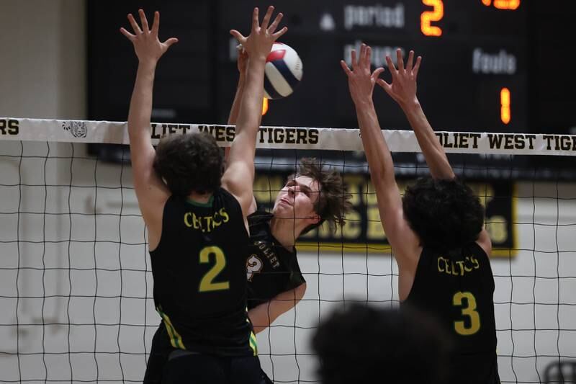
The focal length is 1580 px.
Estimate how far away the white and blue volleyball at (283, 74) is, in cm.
849.2
